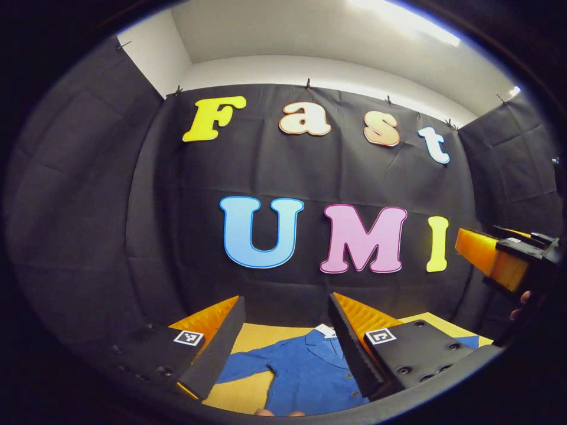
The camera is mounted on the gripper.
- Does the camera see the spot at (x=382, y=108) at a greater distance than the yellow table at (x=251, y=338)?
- yes
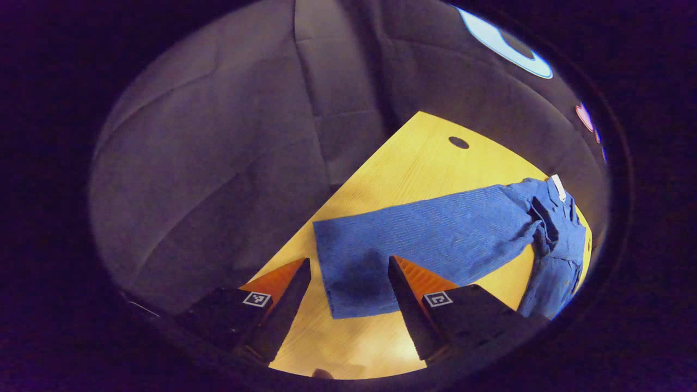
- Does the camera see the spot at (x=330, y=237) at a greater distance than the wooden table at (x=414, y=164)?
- no
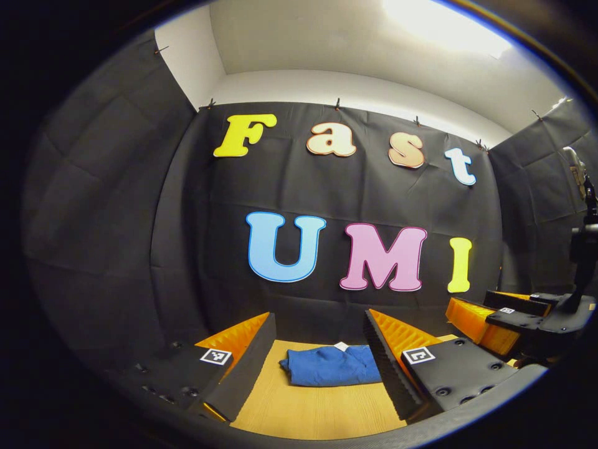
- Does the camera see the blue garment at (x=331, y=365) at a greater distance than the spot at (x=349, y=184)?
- no
